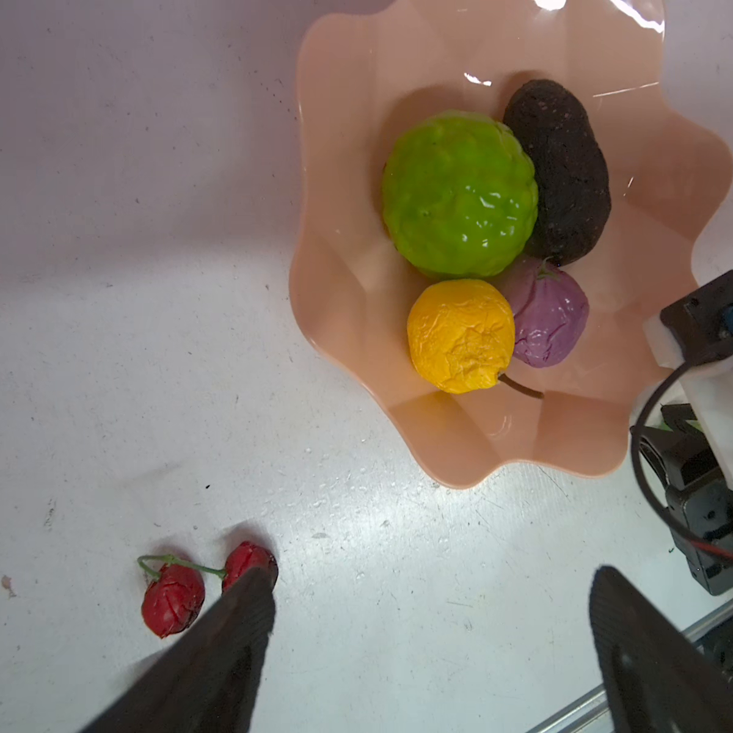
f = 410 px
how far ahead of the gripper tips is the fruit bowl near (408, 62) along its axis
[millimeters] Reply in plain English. The axial distance from the jaws to the fruit bowl near (408, 62) is 176mm.
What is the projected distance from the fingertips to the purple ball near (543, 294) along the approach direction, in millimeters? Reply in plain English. Along where the gripper points, the separation between its tips and the purple ball near (543, 294) is 141mm.
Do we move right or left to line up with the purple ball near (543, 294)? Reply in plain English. With respect to the fingers, the purple ball near (543, 294) is located on the right.
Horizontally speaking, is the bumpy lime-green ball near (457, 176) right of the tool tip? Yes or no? yes
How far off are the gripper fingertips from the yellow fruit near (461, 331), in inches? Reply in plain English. From the end effector fingertips to the yellow fruit near (461, 331) it is 4.4in.
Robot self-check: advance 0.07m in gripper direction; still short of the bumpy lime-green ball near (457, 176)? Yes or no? yes
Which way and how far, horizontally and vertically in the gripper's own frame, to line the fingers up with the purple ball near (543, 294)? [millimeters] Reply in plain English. To center the purple ball near (543, 294) on the tool axis, the gripper moves 62mm right and 22mm up.
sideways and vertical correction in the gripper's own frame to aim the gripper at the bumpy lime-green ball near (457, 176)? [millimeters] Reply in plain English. The sideways and vertical offset from the gripper's axis to the bumpy lime-green ball near (457, 176) is 15mm right and 75mm up.
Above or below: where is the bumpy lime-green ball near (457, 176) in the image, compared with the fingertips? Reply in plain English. The bumpy lime-green ball near (457, 176) appears above the fingertips in the image.
